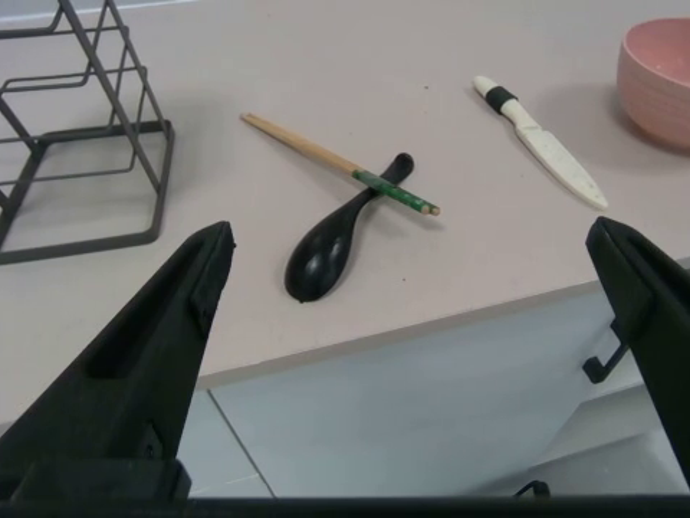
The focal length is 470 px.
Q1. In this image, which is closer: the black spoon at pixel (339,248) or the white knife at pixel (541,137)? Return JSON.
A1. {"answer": "black spoon"}

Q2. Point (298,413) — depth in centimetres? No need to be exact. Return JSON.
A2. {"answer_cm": 37}

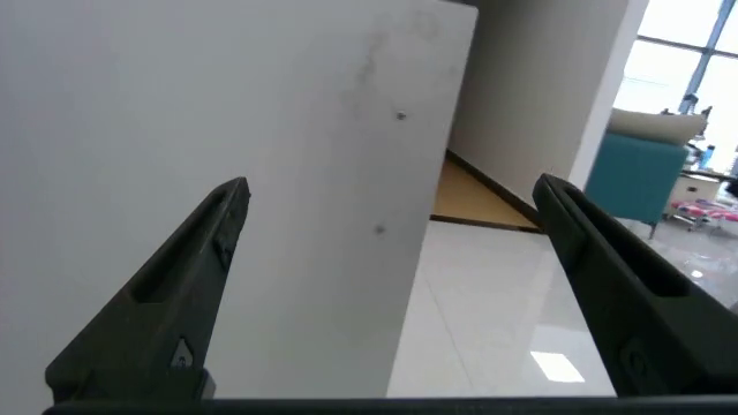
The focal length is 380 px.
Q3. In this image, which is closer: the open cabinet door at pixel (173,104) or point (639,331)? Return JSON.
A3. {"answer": "point (639,331)"}

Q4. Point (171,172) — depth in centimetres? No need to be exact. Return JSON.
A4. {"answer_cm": 32}

